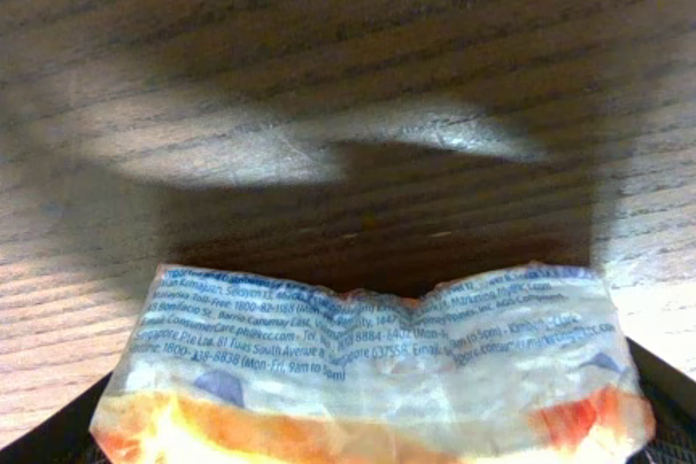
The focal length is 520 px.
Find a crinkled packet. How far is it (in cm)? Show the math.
Position in the image: (279, 372)
Opposite edges: (118, 365), (630, 363)
Span in the image = √((630 - 118)² + (365 - 363)²) = 512 px
True span ≈ 6.8 cm
Depth = focal length × true span / span in the image = 520 × 6.8 / 512 = 6.9 cm
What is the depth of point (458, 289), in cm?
7.9
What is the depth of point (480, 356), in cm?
7.1
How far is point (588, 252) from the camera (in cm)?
8.1
